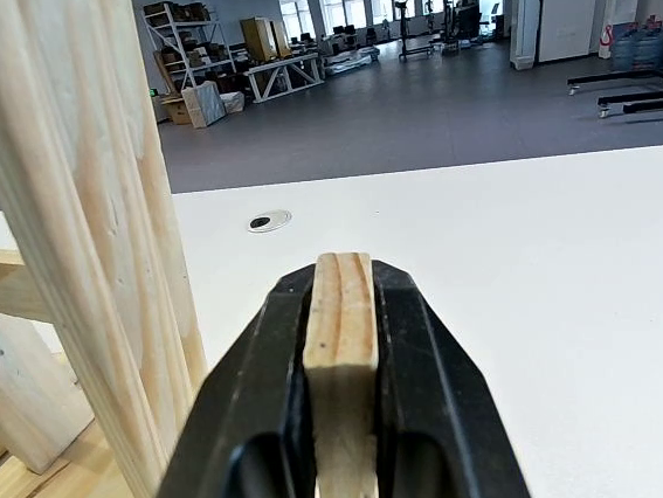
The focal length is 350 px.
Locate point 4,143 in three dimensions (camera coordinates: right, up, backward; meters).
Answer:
(-0.069, 0.022, -0.076)

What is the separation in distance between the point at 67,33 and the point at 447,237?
0.331 meters

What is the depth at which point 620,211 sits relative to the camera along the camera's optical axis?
0.338 meters

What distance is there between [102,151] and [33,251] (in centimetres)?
2.9

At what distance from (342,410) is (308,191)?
18.76 inches

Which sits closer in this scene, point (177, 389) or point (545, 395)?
point (177, 389)

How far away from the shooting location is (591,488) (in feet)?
0.536

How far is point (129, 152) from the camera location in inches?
3.78

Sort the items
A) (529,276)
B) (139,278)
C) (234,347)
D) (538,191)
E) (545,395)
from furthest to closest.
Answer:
(538,191) → (529,276) → (545,395) → (139,278) → (234,347)

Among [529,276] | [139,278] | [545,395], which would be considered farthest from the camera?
[529,276]

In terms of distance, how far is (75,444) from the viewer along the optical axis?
218 mm

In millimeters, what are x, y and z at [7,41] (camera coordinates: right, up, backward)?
(-64, 41, -71)

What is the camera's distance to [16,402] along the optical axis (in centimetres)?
18.9

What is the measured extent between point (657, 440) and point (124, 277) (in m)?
0.251

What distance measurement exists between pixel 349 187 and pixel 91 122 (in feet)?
1.429

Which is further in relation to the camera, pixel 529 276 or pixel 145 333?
pixel 529 276

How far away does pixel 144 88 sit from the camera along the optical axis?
3.99 inches

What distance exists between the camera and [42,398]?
201 millimetres

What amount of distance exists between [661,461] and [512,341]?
92 mm

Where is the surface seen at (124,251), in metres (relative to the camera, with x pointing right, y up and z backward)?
(-0.056, -0.001, -0.097)

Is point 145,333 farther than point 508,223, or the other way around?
point 508,223

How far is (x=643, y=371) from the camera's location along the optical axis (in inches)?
8.04

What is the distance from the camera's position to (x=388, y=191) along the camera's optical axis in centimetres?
47.3
